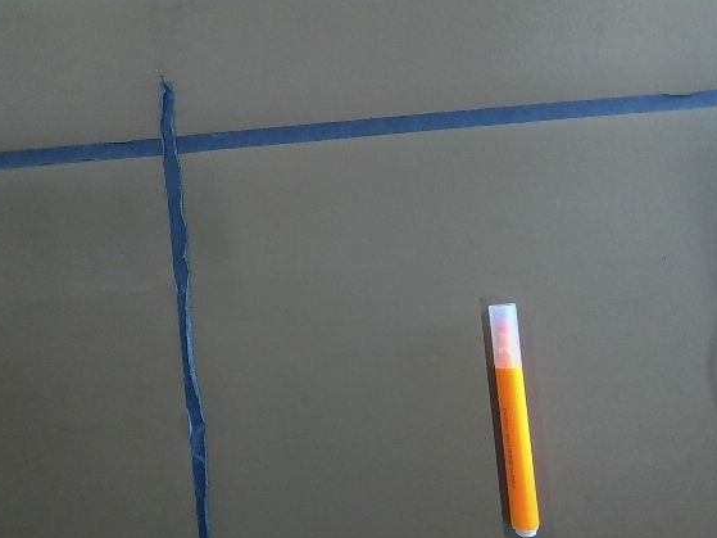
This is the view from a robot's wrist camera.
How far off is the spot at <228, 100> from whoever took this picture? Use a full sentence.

The distance from the camera to the spot at <228, 100> comes out to 34.9 centimeters.

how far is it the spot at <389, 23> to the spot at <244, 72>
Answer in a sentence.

The distance from the spot at <389, 23> to the spot at <244, 72> is 8.9 centimeters.

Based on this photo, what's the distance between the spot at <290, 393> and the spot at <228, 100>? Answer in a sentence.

The vector from the spot at <290, 393> to the spot at <228, 100> has a length of 17.3 centimeters.

